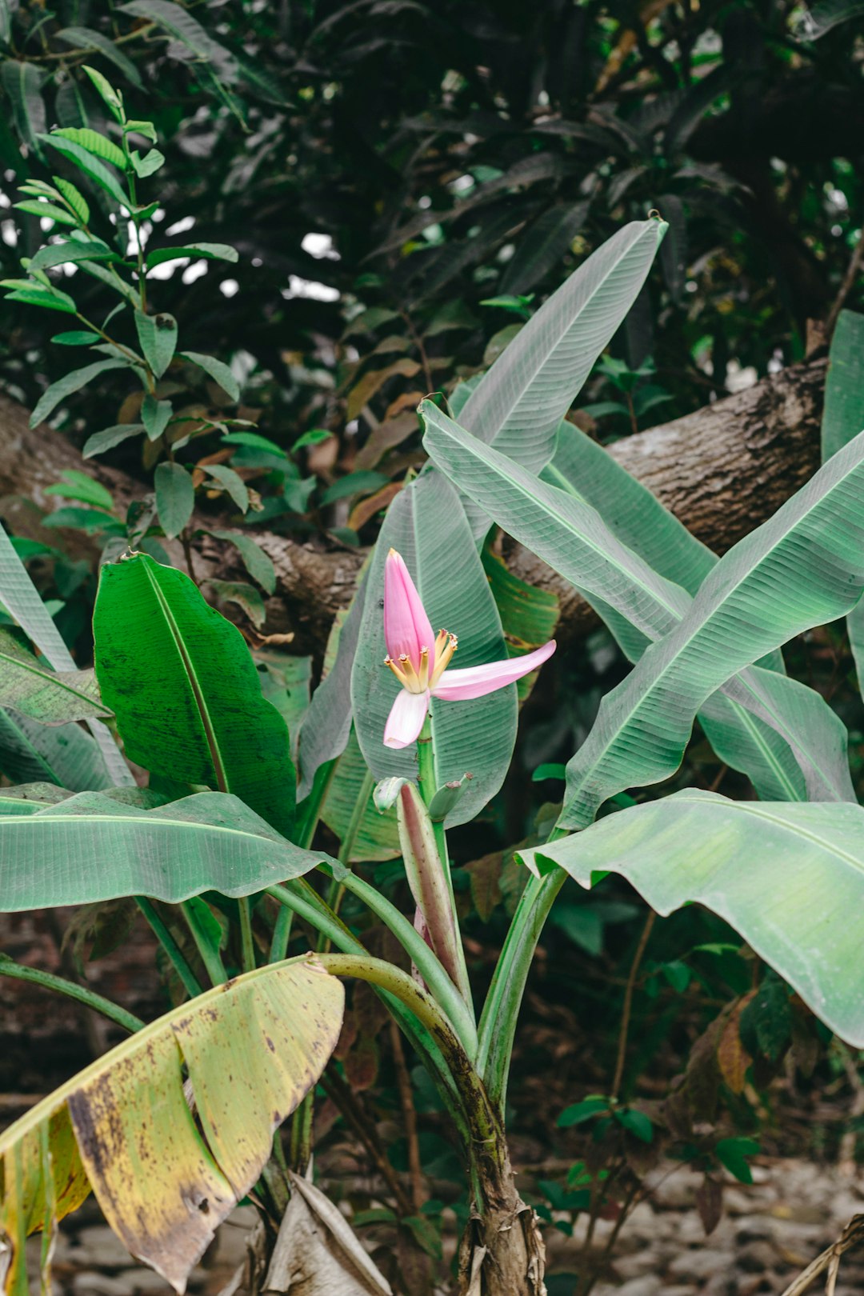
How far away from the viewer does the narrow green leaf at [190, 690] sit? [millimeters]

The camera is 1055 mm from the narrow green leaf at [190, 690].

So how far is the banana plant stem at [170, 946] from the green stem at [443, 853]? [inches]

10 in or so.

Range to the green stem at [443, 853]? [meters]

It's roughly 1.06 m from the lens.

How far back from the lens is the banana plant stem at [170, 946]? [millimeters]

1148 mm or so.

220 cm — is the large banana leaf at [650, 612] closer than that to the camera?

Yes

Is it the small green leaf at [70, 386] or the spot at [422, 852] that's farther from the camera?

The small green leaf at [70, 386] is the farther one.

